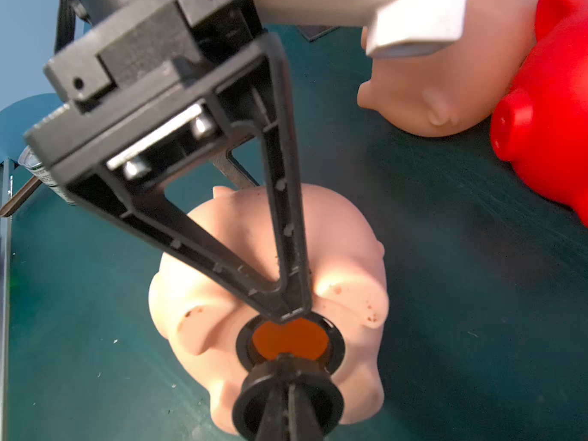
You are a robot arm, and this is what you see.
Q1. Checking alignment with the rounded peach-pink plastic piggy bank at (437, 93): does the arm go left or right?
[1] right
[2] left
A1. 1

